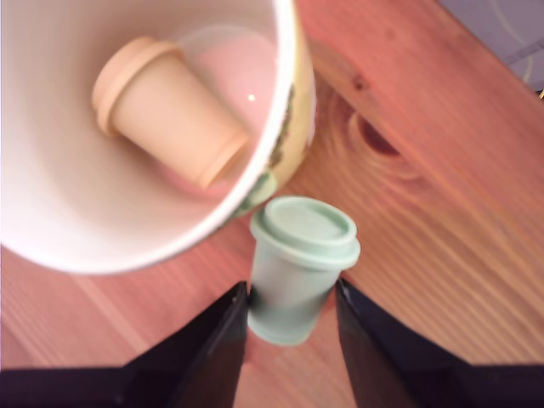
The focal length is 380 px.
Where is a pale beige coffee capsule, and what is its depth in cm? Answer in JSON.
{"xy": [150, 99], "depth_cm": 11.4}
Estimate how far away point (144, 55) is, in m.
0.11
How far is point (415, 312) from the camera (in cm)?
14.2
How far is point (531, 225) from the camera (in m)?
0.13
